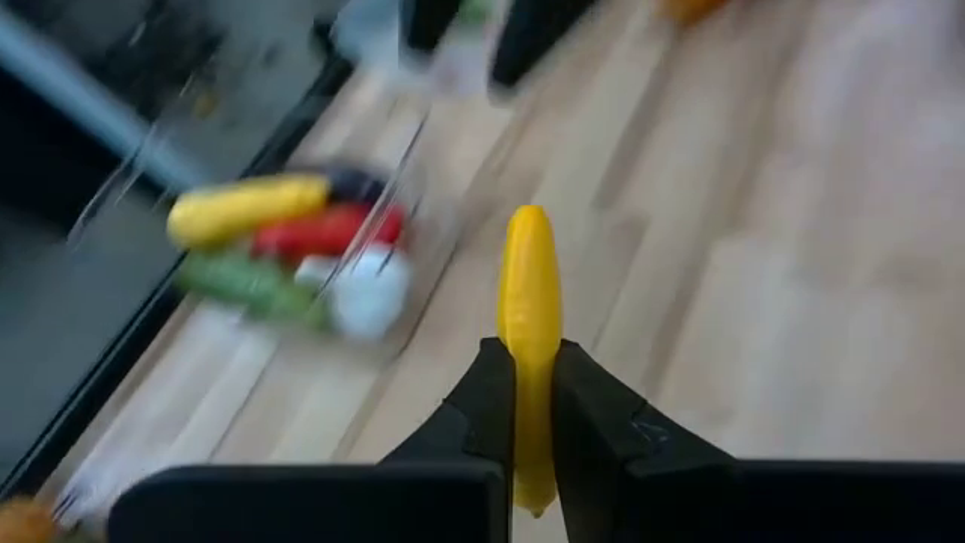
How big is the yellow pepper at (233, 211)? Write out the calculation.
Actual size ≈ 12.5 cm
Opposite edges: (168, 227), (330, 189)
Size in the image = √((330 - 168)² + (227 - 189)²) = 166 px
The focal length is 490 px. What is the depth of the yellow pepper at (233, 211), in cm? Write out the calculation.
Depth = focal length × actual size / size in the image = 490 × 12.5 / 166 = 36.9 cm
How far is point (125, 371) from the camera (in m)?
0.42
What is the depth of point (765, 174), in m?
0.32
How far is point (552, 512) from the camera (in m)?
0.27
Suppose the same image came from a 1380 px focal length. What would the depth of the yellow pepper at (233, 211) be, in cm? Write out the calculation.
Depth = focal length × actual size / size in the image = 1380 × 12.5 / 166 = 103.9 cm
